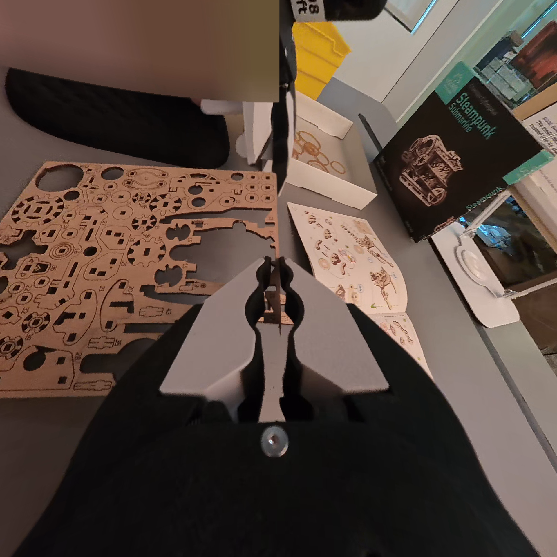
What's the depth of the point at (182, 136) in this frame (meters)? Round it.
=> about 0.24 m
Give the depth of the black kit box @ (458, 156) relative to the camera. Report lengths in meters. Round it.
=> about 0.33 m
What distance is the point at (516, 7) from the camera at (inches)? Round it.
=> about 84 in
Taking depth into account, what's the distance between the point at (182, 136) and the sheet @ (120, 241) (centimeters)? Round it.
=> about 15 cm
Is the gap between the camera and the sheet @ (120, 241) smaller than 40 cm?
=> yes
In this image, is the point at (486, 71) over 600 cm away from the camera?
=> no
